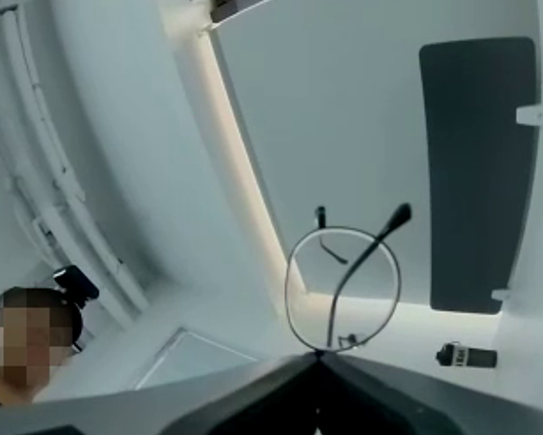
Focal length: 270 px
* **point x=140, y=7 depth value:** 818 millimeters
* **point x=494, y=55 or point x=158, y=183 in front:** point x=494, y=55
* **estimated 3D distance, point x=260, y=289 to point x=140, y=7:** 1325 millimeters
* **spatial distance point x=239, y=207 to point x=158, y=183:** 494 millimeters
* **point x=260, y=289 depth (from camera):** 1351 millimeters
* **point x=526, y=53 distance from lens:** 318 millimeters
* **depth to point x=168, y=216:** 1463 millimeters
